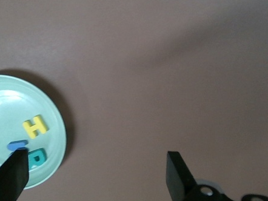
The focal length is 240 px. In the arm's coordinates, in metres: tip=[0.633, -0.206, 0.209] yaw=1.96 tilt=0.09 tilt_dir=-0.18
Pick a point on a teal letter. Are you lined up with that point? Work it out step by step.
Teal letter: pixel (38, 156)
Where the gripper would land: (113, 90)
Error right in the image ≈ -0.132 m
Error up in the image ≈ -0.116 m
Image right, in the arm's axes = (cos(yaw), sin(yaw)) = (cos(1.96), sin(1.96)) = (-0.379, 0.925)
Image up, in the arm's axes = (-sin(yaw), cos(yaw)) = (-0.925, -0.379)
Move = error right × image right + error up × image up = -0.132 × (-0.379, 0.925) + (-0.116) × (-0.925, -0.379) = (0.157, -0.078) m
New position = tip + move = (0.633, -0.206) + (0.157, -0.078) = (0.790, -0.284) m
Distance to move = √(0.157² + (-0.078)²) = 0.175 m
Lined up (within 0.02 m)? 0.175 ≥ 0.02, so no
